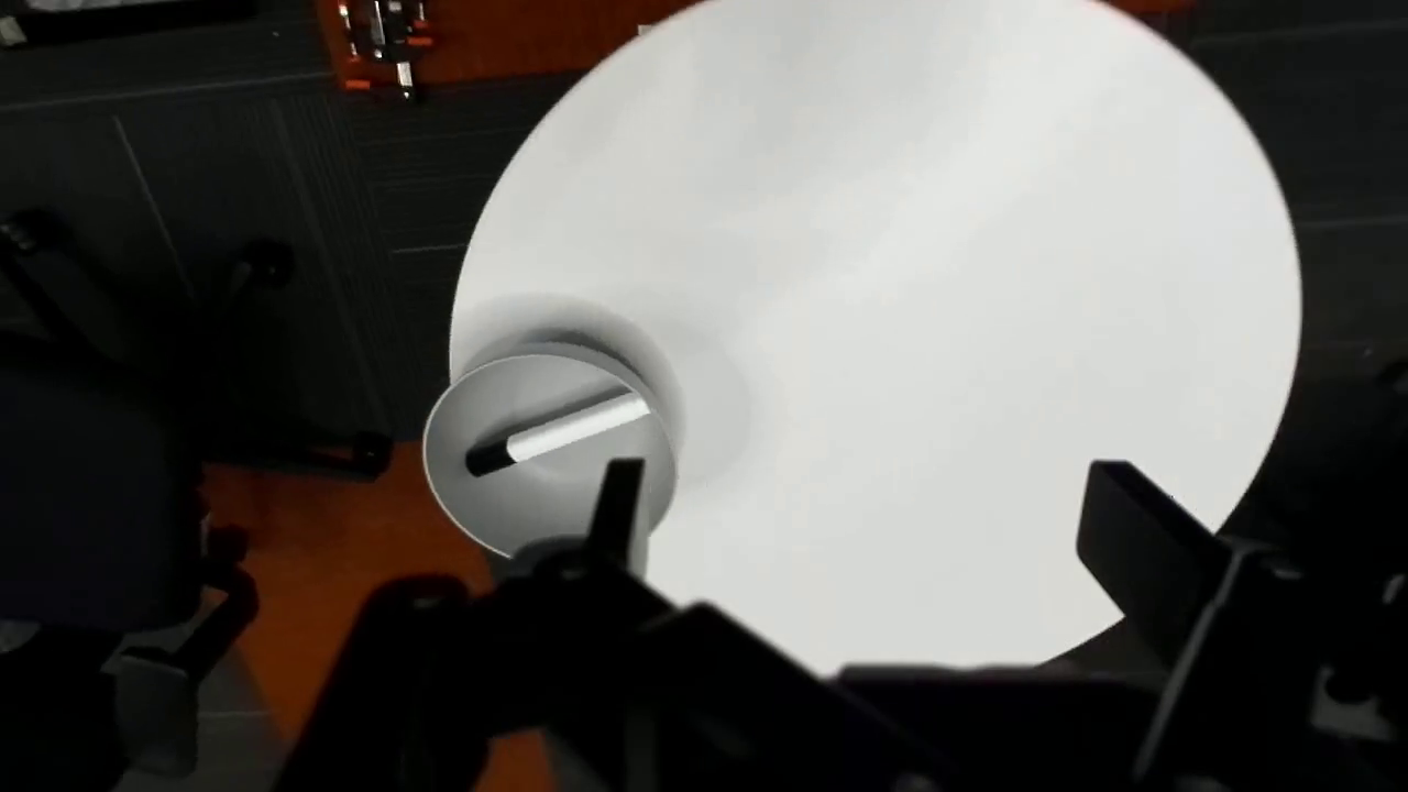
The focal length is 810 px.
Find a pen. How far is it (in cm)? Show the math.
Location: (563, 431)
Opposite edges: (467, 465), (644, 402)
Size in pixels = sqrt((644 - 467)^2 + (465 - 402)^2) = 188 px
Real size: about 13.8 cm
Depth = focal length * real size / size in pixels = 810 * 13.8 / 188 = 59.5 cm
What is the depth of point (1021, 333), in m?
0.561
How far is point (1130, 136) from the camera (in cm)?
49.7
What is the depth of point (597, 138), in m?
0.502
